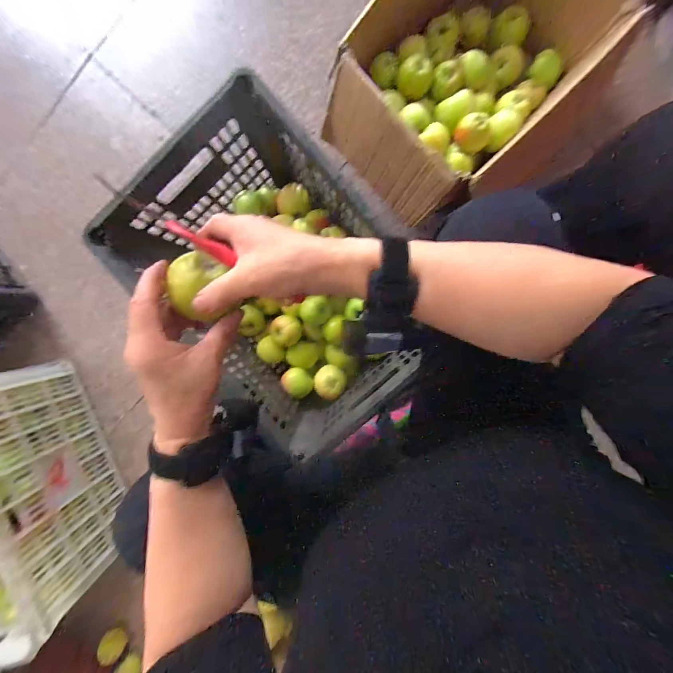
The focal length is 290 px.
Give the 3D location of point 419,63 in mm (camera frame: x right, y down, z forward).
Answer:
(150, -495, 531)

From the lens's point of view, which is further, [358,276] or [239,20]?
[239,20]

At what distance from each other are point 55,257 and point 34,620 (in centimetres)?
82.2

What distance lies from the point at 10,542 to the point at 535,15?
1470mm

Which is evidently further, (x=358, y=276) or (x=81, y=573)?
(x=81, y=573)

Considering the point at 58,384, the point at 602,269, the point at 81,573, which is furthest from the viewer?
the point at 58,384

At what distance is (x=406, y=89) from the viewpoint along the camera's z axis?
22.09 inches

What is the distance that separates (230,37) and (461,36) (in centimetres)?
51.4

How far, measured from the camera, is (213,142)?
0.458 m

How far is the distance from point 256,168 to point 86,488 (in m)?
0.870

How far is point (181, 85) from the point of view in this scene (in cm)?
70.2

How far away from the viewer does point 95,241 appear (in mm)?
444

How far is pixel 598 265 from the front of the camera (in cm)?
19.9

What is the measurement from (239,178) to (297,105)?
0.281 m

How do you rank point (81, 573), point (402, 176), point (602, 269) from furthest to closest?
point (81, 573)
point (402, 176)
point (602, 269)

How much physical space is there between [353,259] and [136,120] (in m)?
0.828

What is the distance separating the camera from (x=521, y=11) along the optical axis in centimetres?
59.2

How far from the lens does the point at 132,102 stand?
0.696m

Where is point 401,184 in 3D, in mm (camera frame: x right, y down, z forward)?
(127, -296, 572)

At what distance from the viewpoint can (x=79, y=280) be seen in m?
0.859

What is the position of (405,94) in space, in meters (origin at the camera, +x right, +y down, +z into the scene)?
(0.133, -0.469, 0.567)

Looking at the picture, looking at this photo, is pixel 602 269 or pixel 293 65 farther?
pixel 293 65

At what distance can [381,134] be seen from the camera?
0.529 m
